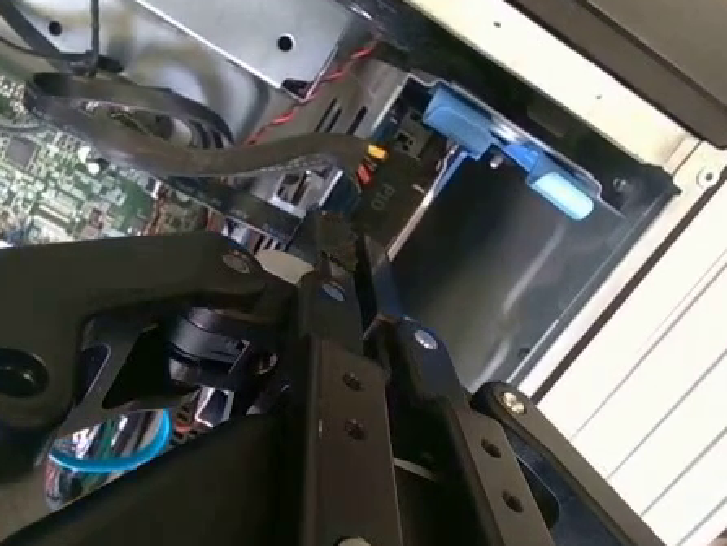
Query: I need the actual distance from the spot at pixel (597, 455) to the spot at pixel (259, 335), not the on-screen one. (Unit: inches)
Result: About 13.3 in
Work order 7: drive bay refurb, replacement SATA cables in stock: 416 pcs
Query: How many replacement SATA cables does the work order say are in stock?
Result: 416 pcs
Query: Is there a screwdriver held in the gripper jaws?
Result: No, there's no screwdriver in the jaws.
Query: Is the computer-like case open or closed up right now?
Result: It's open, with the wiring and circuit board exposed.
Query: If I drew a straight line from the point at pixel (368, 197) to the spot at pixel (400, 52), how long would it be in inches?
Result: About 1.8 in
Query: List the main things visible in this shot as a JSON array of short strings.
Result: ["black gripper", "green circuit board", "black cables", "red and black twisted wires", "blue plastic tabs", "metal case", "light blue cable"]
